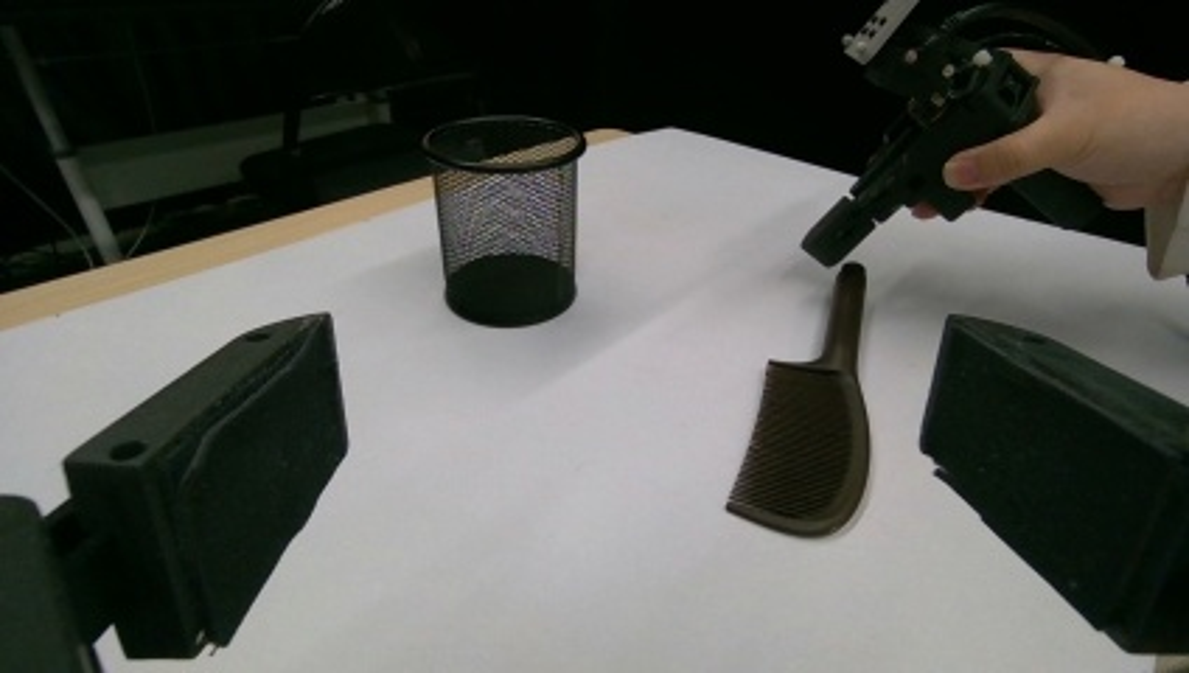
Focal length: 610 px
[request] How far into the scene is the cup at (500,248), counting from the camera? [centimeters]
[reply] 33.0
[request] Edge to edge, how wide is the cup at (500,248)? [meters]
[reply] 0.074
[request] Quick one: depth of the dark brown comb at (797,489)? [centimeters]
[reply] 25.7
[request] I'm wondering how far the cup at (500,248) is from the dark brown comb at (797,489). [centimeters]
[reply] 19.1
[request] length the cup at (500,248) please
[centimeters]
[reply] 12.7
